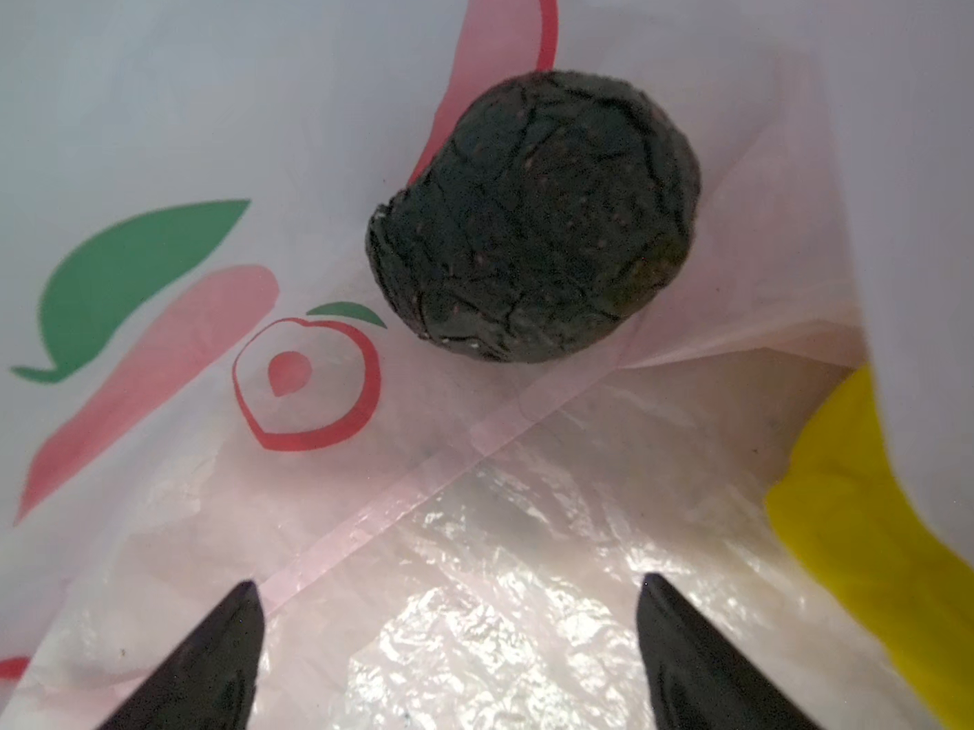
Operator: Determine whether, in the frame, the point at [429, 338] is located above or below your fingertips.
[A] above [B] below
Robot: [A]
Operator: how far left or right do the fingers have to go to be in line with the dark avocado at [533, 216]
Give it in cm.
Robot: Right 1.8 cm.
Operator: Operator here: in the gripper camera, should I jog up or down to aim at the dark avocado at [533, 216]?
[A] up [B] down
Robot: [A]
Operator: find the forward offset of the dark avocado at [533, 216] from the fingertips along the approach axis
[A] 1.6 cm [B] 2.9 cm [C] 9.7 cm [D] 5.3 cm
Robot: [B]
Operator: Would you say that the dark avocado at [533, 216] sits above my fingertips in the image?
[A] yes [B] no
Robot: [A]
